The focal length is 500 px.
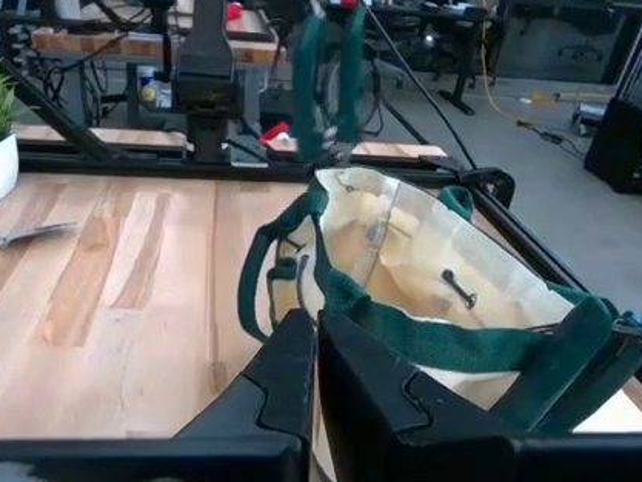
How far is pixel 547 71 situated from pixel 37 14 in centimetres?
485.6

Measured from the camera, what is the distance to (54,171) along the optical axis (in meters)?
0.621

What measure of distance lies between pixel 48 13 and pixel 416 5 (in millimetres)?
3040

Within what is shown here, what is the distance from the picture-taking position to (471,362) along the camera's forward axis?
7.80 inches

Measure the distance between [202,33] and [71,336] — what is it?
39.3 cm

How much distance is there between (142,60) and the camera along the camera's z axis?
4.985 feet

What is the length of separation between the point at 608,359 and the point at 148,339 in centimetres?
30.9

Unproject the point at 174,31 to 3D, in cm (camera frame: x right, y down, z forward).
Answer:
(-45.2, -64.5, 151.5)

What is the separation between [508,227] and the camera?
0.629 meters

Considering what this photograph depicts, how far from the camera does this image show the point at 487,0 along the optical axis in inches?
173.10

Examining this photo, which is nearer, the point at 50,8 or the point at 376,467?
the point at 376,467

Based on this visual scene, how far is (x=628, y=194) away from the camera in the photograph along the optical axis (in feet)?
10.879

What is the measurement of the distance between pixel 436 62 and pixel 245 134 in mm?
4497

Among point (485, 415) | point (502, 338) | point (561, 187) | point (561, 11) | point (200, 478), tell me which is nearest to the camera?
point (200, 478)

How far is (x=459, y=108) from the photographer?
178.10 inches

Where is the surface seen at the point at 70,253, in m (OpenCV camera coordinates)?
(-0.248, 0.012, 0.474)

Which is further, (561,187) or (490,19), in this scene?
(490,19)

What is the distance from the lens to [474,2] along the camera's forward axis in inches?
170.52

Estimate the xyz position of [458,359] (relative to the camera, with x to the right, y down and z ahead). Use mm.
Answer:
(52, 45, 196)

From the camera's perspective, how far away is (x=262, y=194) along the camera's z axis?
25.27 inches

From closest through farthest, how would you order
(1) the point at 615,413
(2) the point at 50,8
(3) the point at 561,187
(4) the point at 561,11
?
(1) the point at 615,413
(2) the point at 50,8
(3) the point at 561,187
(4) the point at 561,11

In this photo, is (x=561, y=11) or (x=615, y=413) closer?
(x=615, y=413)

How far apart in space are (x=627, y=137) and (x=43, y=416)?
371.5 centimetres
